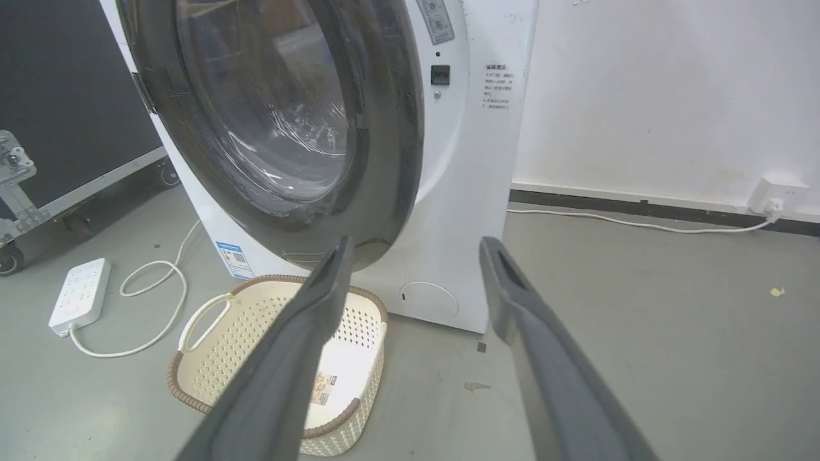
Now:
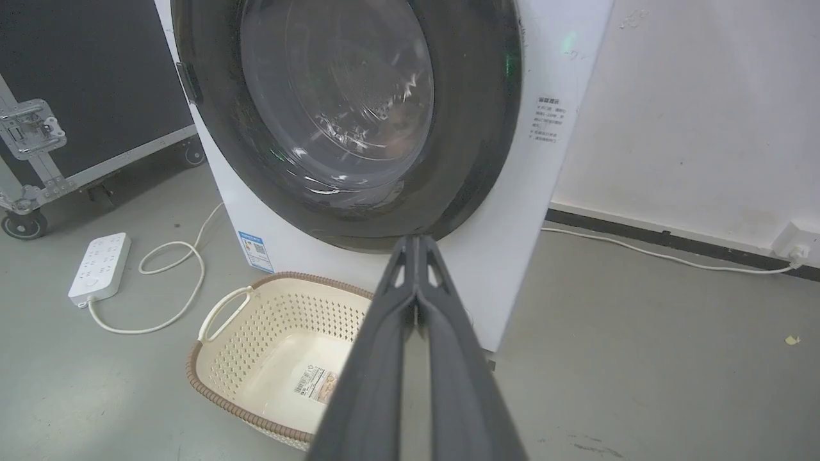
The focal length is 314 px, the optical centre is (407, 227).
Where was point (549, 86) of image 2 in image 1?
[494, 53]
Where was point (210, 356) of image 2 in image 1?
[193, 366]
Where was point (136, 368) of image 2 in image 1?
[122, 390]
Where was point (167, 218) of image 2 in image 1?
[146, 240]
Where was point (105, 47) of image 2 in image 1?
[68, 73]
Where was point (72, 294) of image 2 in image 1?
[52, 324]
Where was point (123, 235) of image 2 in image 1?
[102, 261]
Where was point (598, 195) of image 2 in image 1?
[573, 172]
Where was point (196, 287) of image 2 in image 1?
[179, 304]
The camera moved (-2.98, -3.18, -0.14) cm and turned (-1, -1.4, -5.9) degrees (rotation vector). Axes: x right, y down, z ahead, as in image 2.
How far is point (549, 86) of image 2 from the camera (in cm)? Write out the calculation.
Same point in image 1: (494, 53)
Lens distortion: small
Corrected for the turn = (494, 53) rotated by (1, 1.4, 5.9) degrees = (521, 55)
Parallax in y = 55 − 86 = -31 px
Pixels from centre = 55 − 227 = -172 px
Depth = (focal length × move down − pixels from centre × move ahead) / parallax = (314 × (-3.18) − (-172) × (-0.14)) / (-31) = (-998.52 − 24.08) / (-31) = -1022.6 / (-31) = 33.0 cm
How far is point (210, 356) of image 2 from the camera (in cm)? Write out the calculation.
Same point in image 1: (193, 366)
Lens distortion: small
Corrected for the turn = (193, 366) rotated by (1, 1.4, 5.9) degrees = (193, 336)
Parallax in y = 336 − 356 = -20 px
Pixels from centre = 336 − 227 = 109 px
Depth = (focal length × move down − pixels from centre × move ahead) / parallax = (314 × (-3.18) − 109 × (-0.14)) / (-20) = (-998.52 − (-15.26)) / (-20) = -983.26 / (-20) = 49.2 cm
